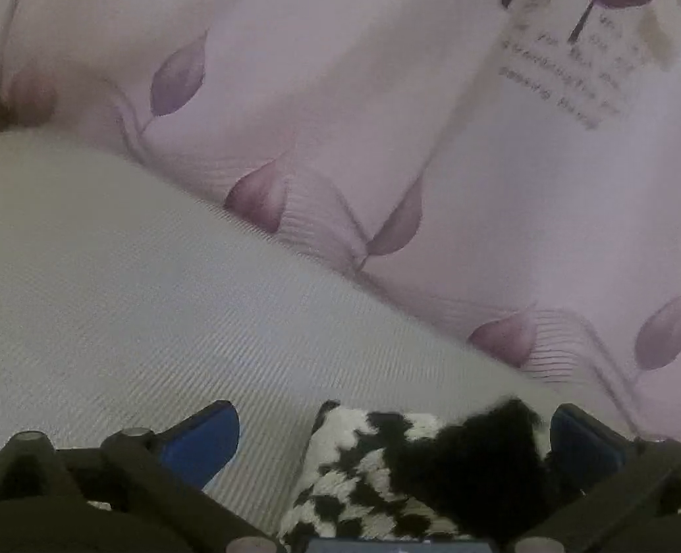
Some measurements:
[INFO] the beige woven mattress seen at (75, 326) z-depth: 9.2 in.
[INFO] the leaf-print curtain seen at (404, 115) z-depth: 15.0 in.
[INFO] distance the beige woven mattress seen at (75, 326) to the leaf-print curtain seen at (404, 115): 11.4 in.
[INFO] point (588, 392) / point (615, 10) distance: 13.6 in.
[INFO] camera-to-point (615, 10) distance: 9.9 in.
[INFO] direct distance point (3, 141)–point (89, 399): 12.5 in.
[INFO] viewer distance to point (89, 399): 7.8 in.
